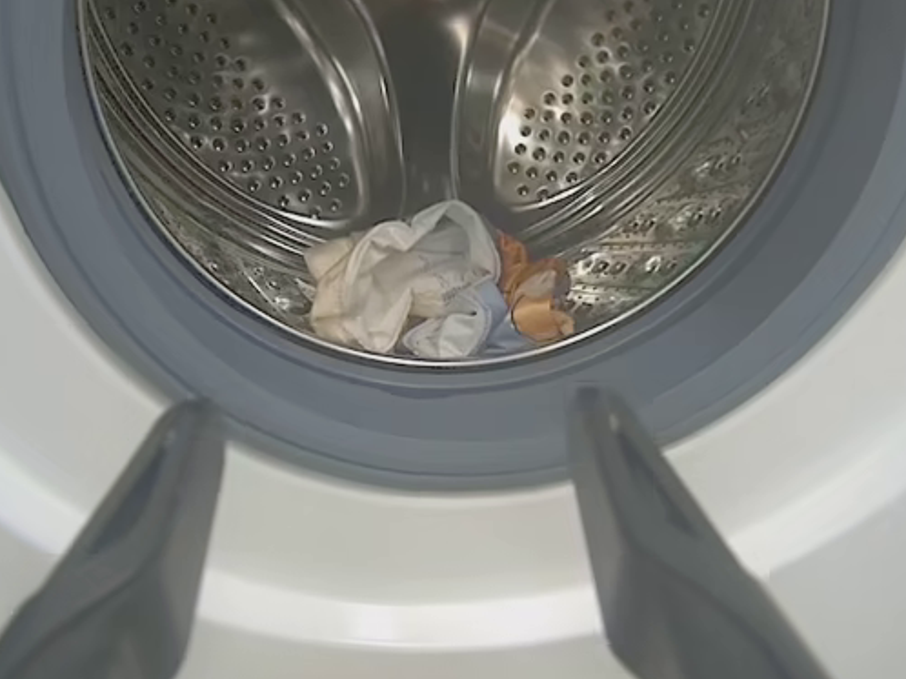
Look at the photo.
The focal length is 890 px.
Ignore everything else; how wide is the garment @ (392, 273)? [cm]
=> 5.0cm wide.
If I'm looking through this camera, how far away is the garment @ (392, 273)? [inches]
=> 18.1in or so.
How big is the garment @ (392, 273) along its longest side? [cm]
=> Around 10.1cm, longest side.
